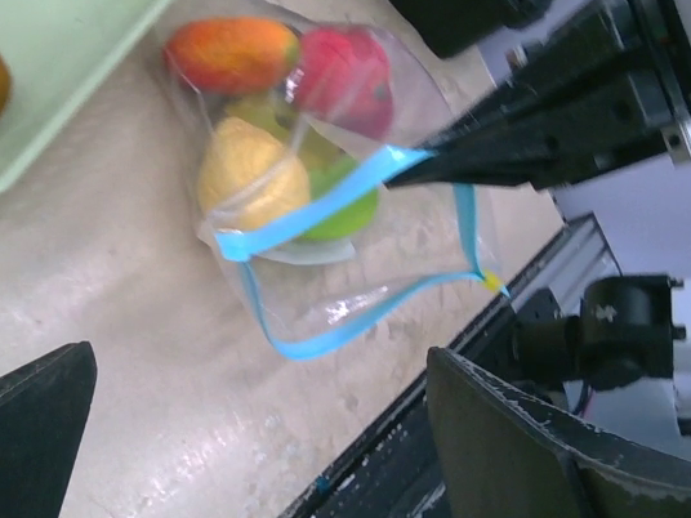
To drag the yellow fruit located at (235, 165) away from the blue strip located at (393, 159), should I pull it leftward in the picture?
yes

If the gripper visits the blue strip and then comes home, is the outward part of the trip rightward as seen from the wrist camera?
yes

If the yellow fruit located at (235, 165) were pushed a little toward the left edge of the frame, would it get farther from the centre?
yes

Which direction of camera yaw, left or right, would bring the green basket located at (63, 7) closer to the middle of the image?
left

